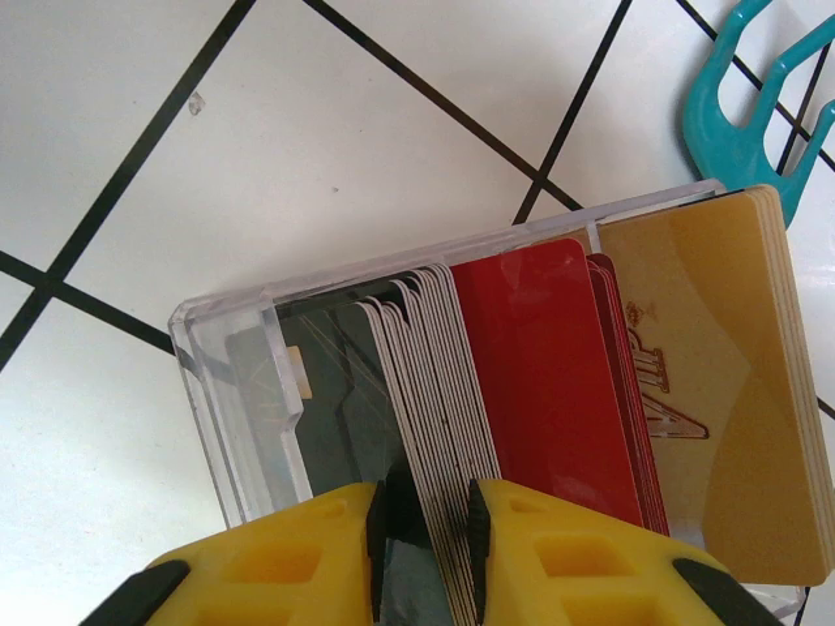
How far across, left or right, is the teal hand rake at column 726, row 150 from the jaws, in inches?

4.5 inches right

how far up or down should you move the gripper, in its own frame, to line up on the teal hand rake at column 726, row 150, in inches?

1.7 inches up

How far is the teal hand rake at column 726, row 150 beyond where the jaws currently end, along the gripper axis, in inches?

5.2 inches

